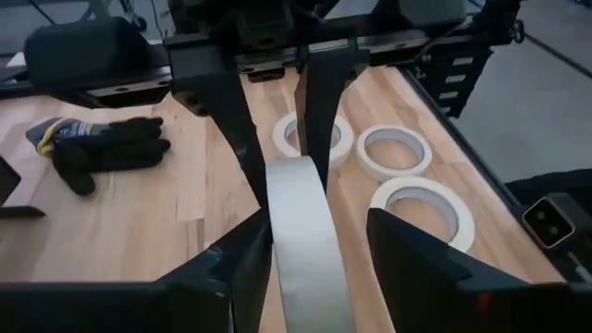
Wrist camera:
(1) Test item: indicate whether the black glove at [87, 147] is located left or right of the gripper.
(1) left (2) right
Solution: 1
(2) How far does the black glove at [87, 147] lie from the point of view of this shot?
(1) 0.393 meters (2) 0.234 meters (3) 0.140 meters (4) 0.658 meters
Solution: 1
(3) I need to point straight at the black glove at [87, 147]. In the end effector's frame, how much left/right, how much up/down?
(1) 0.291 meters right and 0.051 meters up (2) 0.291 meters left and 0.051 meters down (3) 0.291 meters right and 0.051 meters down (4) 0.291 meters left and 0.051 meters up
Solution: 2
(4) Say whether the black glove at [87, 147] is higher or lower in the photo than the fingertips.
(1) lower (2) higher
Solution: 2
